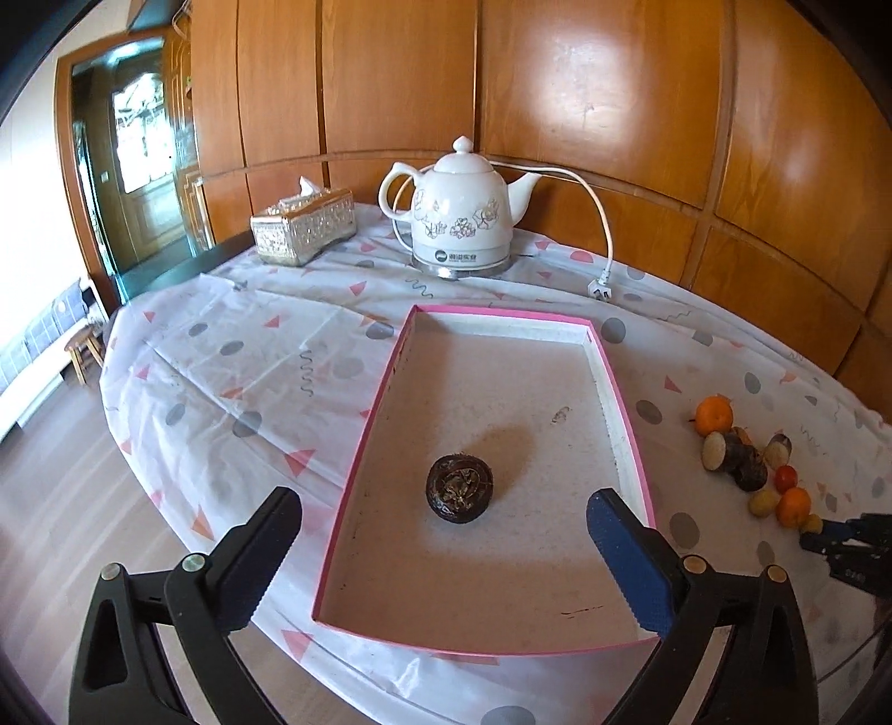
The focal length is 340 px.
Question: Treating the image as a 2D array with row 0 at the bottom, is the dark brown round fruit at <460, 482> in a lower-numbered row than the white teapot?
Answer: Yes.

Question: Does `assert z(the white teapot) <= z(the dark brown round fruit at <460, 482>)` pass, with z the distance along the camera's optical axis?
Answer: No.

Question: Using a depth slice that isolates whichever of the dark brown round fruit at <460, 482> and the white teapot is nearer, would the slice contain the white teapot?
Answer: No.

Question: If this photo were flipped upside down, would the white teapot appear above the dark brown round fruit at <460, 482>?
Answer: No.

